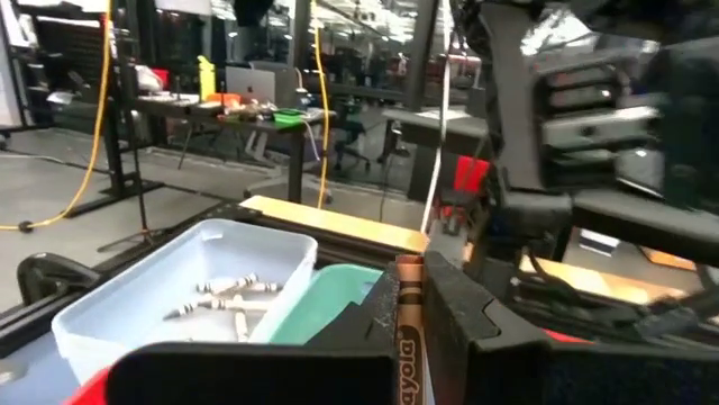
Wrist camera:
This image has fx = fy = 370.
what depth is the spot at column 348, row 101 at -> Along the camera's viewing axis, the spot at column 348, row 101 is 3460 mm out.
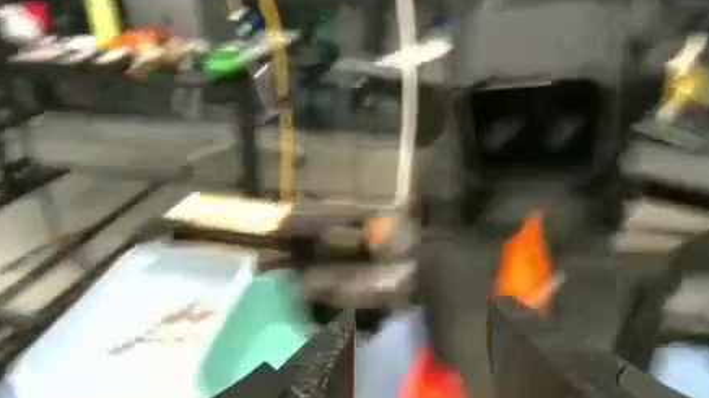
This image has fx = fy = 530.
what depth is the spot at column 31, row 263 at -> Along the camera's viewing axis, the spot at column 31, row 263 is 2023 mm out.
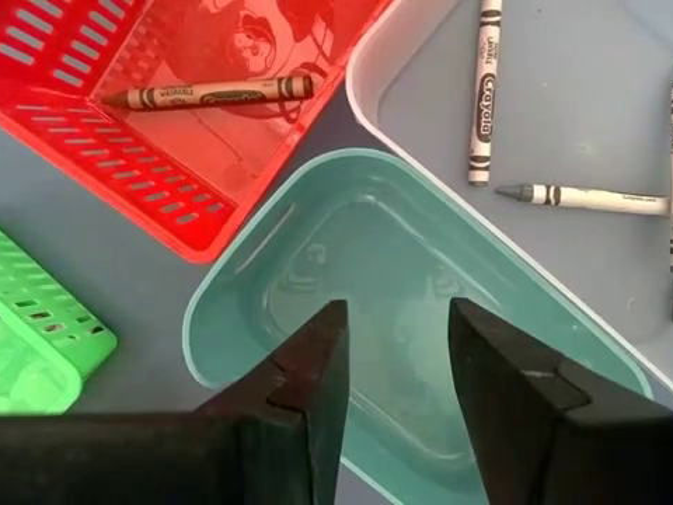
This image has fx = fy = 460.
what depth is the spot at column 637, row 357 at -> Along the camera's viewing axis, the spot at column 637, row 357 is 145 mm out.
